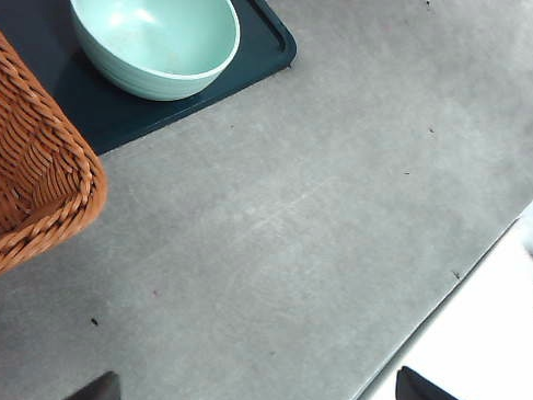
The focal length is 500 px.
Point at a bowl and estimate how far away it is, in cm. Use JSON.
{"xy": [162, 49], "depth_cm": 40.8}
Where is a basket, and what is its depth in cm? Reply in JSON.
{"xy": [22, 181], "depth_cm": 30.4}
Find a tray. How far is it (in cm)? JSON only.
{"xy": [109, 115], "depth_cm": 36.4}
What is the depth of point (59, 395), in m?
0.288
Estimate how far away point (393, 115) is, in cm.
50.2
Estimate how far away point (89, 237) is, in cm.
32.8
